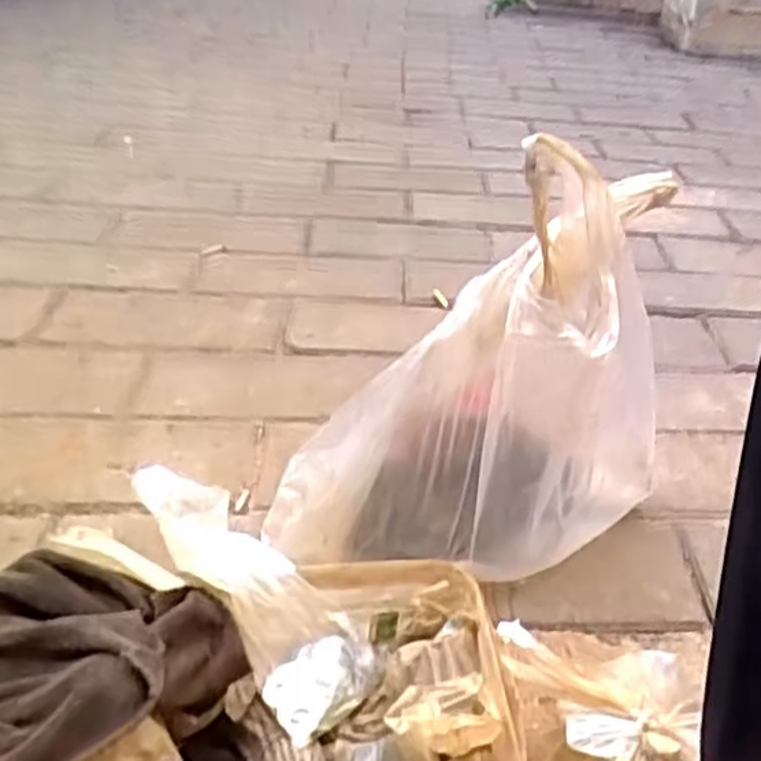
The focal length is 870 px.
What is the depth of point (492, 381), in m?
0.642
